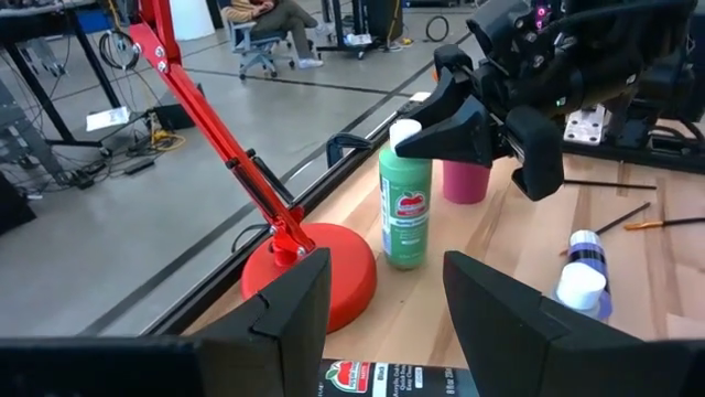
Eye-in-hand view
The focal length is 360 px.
**How far is the spot at <239, 22> from where the picture was taken, in meters?**
It's about 3.45m away.

**How far is the green paint bottle seen at <407, 210> from where the picture was taken, in meters?**
It's about 0.34m away.

**How far is the spot at <560, 75> from where the picture was taken, in meters?**
It's about 0.27m away.

**How far is the spot at <261, 32> from where the picture was taken, in meters?**
It's about 3.43m away.

**How far is the spot at <85, 169> from where the picture was taken, in meters?**
It's about 2.40m away.

**How far is the spot at <586, 49> from where the picture was taken, in meters?**
It's about 0.27m away.

**Where along the depth axis is the spot at <22, 52>, counting from the camera, in meters?**
It's roughly 2.33m from the lens.

**For the log: distance between the green paint bottle seen at <407, 210> and the spot at <586, 49>, in meters?**
That's roughly 0.19m.

